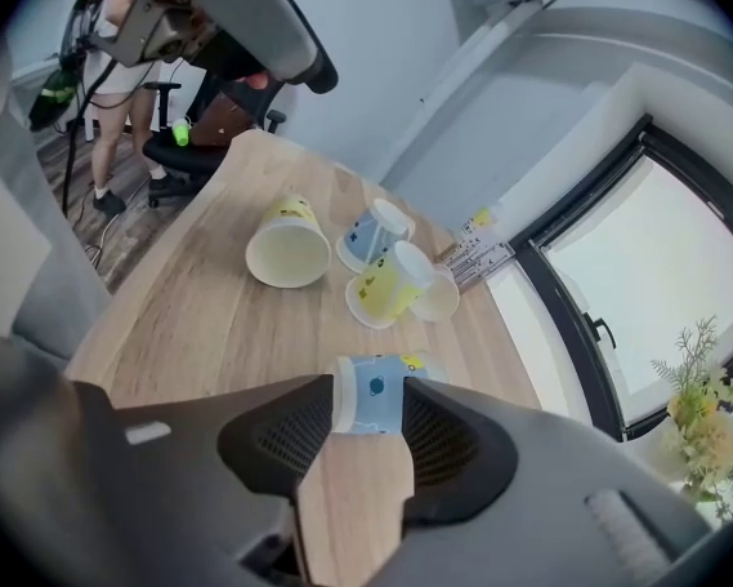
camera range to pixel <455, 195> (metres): 0.76
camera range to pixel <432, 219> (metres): 0.60
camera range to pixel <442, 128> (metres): 0.94
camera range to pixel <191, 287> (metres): 0.13
